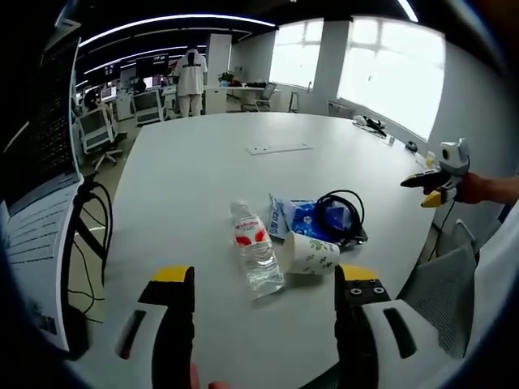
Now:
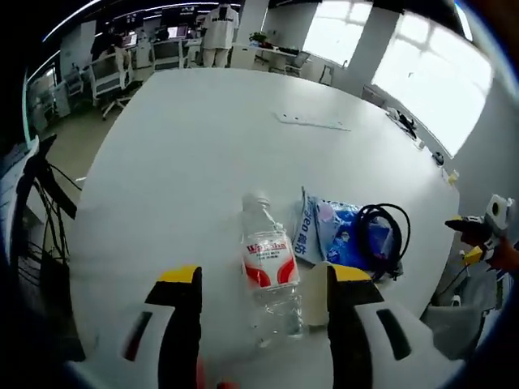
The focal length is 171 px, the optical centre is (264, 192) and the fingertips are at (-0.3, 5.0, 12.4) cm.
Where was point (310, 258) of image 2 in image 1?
[281, 236]
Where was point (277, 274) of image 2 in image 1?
[255, 237]
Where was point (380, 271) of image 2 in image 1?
[344, 240]
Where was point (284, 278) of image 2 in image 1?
[259, 239]
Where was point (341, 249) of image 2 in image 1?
[306, 228]
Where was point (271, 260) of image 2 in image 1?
[250, 231]
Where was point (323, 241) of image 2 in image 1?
[290, 224]
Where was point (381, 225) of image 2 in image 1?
[337, 207]
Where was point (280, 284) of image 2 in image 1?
[257, 242]
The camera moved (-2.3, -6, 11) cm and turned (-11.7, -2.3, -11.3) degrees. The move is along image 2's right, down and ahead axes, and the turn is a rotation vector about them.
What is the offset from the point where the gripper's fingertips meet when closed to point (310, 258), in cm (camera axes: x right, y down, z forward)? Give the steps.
Match in image 1: (281, 236)
Lens distortion: too large to triangulate
Depth ~ 19.8 cm
Right of the camera ~ 5.7 cm
Down from the camera ~ 8.2 cm
From the fingertips = (right, down, depth) - fingertips = (5.7, 8.2, 19.8) - (-0.3, 5.0, 12.4) = (6.0, 3.2, 7.4) cm
Between the fingers? no
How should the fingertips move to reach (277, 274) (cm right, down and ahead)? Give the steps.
Match in image 1: (255, 237)
Lens distortion: too large to triangulate
Depth ~ 13.9 cm
Right of the camera ~ 1.2 cm
Down from the camera ~ 7.2 cm
From the fingertips = (right, down, depth) - fingertips = (1.2, 7.2, 13.9) - (-0.3, 5.0, 12.4) = (1.5, 2.2, 1.5) cm
Between the fingers? no
